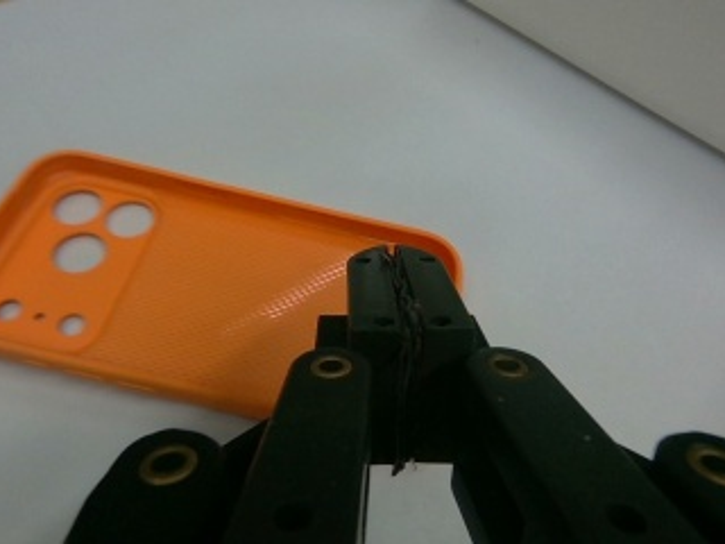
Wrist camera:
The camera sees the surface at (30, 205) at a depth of 16.6 centimeters.
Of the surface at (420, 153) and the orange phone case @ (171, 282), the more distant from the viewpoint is the surface at (420, 153).
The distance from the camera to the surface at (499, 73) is 25.4 centimeters.
